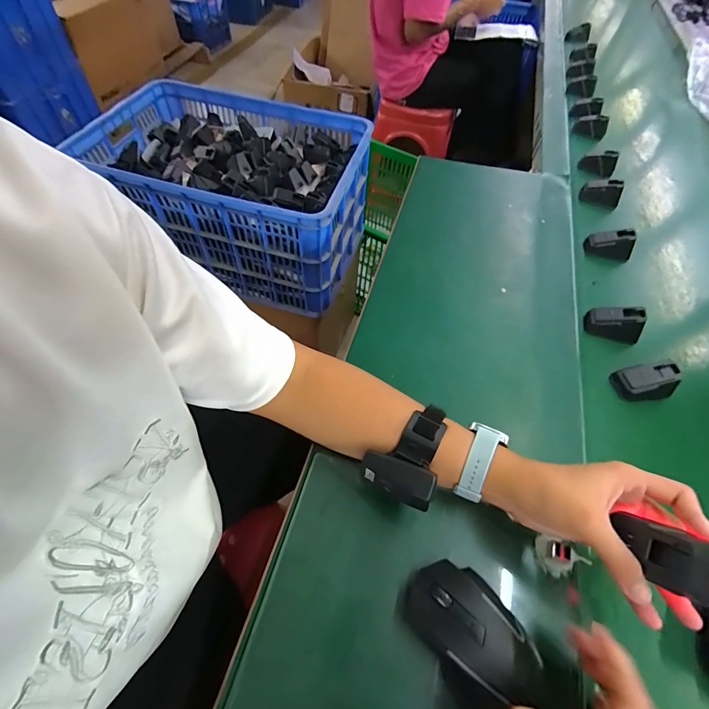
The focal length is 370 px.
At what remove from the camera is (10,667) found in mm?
203

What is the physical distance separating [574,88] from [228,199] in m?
0.933

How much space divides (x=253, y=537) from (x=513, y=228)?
2.238 feet

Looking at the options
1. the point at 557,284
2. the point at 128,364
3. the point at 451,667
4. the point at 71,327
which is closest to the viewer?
the point at 71,327

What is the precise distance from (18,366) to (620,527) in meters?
0.420

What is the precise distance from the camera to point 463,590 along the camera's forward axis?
314mm

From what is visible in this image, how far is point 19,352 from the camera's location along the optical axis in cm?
20.5

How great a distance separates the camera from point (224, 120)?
1020 millimetres

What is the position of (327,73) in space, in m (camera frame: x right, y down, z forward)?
(-0.157, -1.629, 2.176)

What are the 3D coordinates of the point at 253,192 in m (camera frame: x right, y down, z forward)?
(-0.223, -0.357, 0.827)

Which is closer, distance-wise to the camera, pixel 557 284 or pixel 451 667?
pixel 451 667

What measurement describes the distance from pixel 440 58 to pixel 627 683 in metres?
1.720

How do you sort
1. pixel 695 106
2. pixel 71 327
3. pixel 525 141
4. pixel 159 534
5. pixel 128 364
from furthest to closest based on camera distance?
1. pixel 525 141
2. pixel 695 106
3. pixel 159 534
4. pixel 128 364
5. pixel 71 327

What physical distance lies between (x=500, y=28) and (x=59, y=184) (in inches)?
65.20

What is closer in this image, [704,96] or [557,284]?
[557,284]

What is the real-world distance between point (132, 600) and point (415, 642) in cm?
24.2

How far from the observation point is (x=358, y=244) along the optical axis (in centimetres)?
120.6

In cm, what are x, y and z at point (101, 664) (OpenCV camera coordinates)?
(-18.1, 22.3, 26.9)

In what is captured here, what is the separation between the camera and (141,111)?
40.43 inches

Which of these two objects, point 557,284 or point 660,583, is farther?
point 557,284

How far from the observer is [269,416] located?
0.410 m

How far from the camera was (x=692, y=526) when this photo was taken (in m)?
0.281

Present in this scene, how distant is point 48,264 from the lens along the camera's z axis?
203mm
